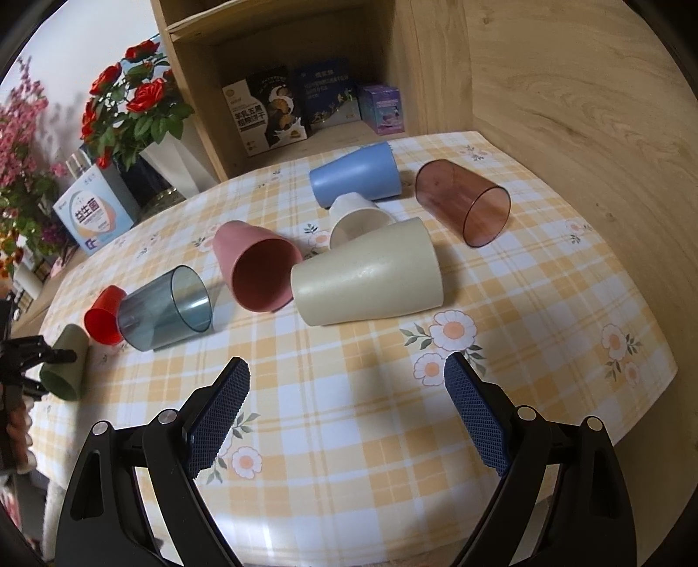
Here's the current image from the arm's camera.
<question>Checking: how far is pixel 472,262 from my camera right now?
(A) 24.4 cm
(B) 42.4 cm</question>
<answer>A</answer>
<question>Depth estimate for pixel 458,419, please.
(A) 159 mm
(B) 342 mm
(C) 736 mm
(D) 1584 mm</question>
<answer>A</answer>
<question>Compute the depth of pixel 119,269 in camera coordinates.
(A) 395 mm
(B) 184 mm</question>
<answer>A</answer>
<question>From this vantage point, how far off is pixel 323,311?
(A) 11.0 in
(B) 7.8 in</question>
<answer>B</answer>
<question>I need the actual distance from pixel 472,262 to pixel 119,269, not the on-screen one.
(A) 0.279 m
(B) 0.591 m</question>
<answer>B</answer>
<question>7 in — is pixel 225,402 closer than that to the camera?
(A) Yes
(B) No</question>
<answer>A</answer>
